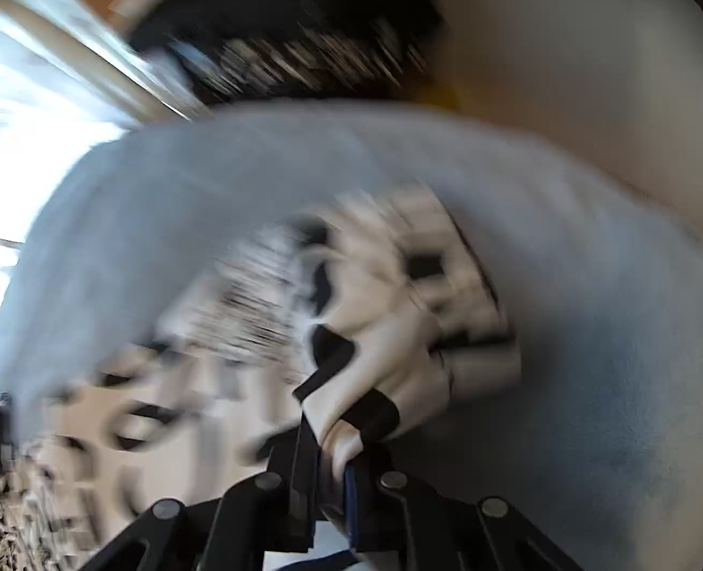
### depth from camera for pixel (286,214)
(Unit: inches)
Depth: 8.2 in.

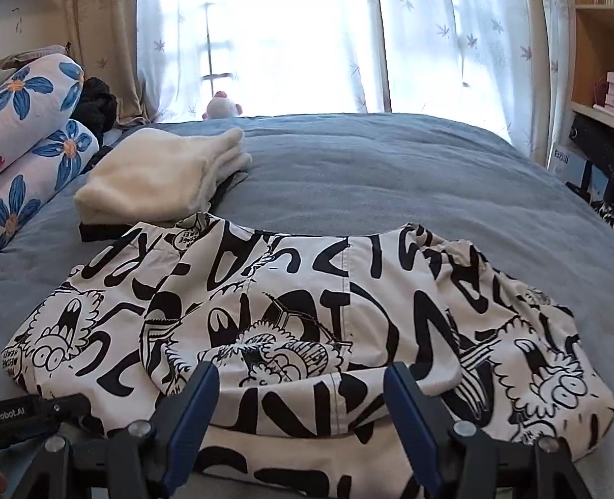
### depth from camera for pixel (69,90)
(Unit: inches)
Depth: 24.8 in.

